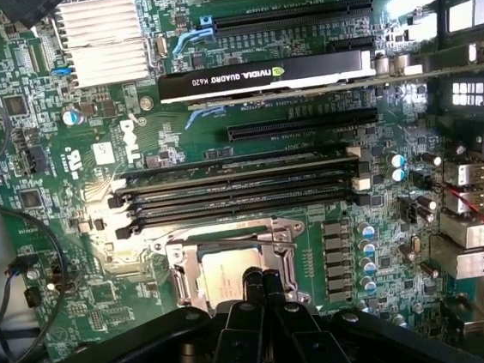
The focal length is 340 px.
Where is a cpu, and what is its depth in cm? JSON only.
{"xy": [221, 273], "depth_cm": 22.4}
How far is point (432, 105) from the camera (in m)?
0.207
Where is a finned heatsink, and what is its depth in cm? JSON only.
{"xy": [103, 38], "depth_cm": 18.4}
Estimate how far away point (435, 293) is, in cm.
24.3
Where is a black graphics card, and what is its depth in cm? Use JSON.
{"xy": [270, 77], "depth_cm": 13.3}
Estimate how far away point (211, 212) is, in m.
0.216
